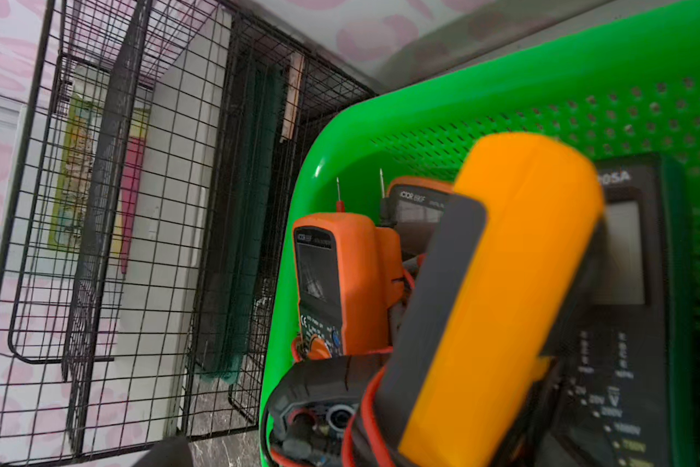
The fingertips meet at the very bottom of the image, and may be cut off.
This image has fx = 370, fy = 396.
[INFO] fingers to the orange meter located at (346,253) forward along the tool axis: 4.4 inches.
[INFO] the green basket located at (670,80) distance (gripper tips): 5.9 inches.
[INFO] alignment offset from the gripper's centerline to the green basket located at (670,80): 4.1 inches right, 3.2 inches up.
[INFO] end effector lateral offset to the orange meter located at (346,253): 0.4 inches left.
